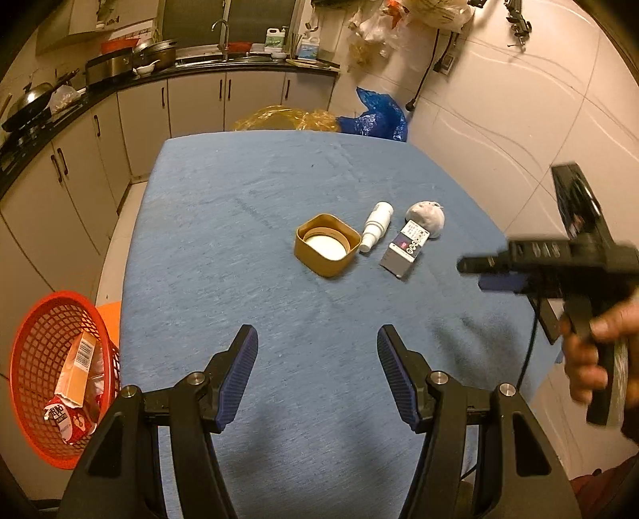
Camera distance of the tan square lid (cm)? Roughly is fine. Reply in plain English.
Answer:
30 cm, roughly.
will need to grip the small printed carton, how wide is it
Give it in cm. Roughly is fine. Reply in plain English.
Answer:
Around 4 cm across.
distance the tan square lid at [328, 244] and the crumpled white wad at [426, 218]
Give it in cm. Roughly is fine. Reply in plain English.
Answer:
I get 17 cm.
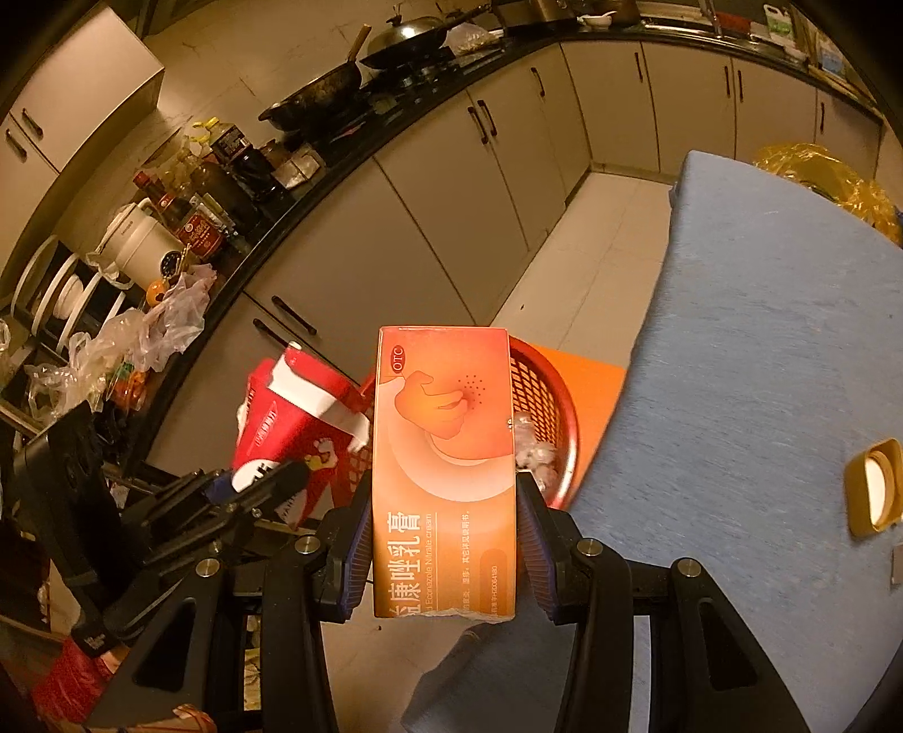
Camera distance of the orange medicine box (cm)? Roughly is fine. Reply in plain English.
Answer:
11 cm, roughly.
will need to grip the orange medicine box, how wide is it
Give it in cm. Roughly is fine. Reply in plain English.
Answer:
Around 4 cm across.
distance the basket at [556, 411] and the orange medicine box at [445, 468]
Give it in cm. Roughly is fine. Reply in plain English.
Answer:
I get 16 cm.
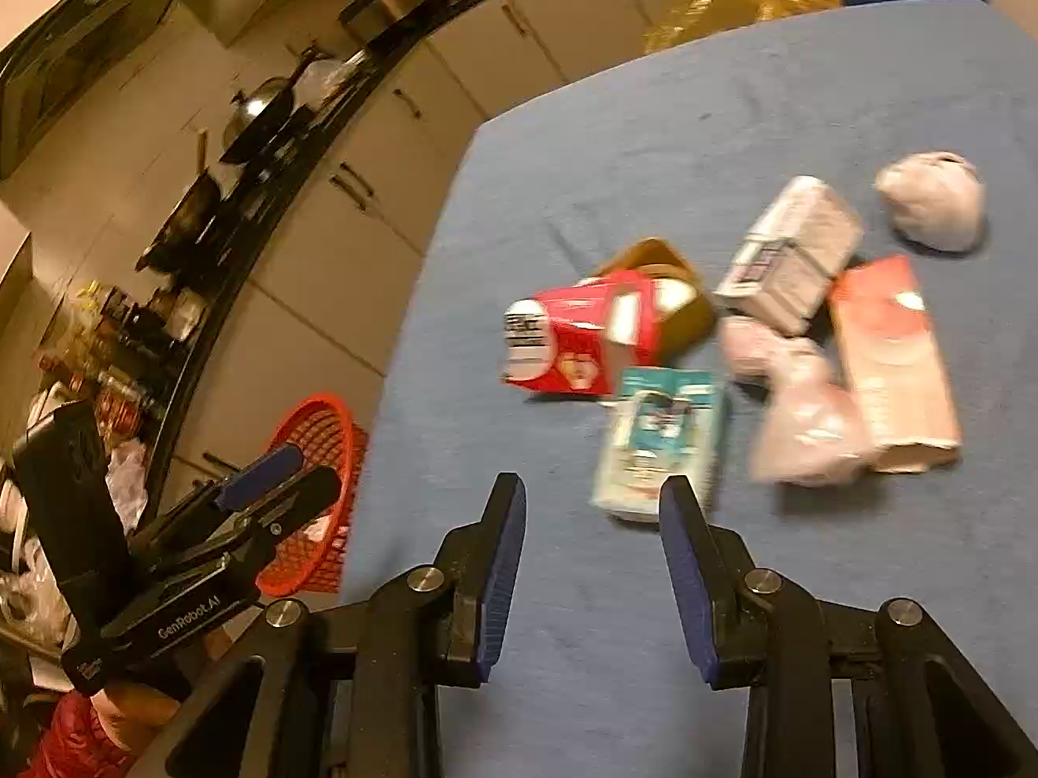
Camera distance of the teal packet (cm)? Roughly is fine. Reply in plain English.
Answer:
23 cm, roughly.
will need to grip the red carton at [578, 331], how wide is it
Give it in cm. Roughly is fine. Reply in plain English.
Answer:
Around 6 cm across.
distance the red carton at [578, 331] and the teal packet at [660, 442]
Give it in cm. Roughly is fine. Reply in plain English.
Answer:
I get 7 cm.
